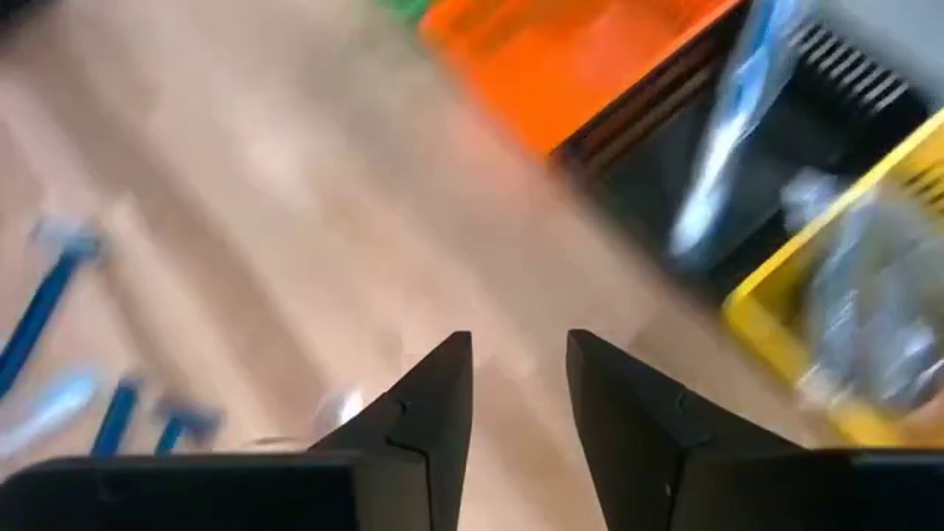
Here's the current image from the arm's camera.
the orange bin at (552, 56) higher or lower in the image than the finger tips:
higher
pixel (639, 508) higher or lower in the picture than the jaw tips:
lower
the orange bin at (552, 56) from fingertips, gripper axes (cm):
right by 3.5, up by 7.4, forward by 24.7
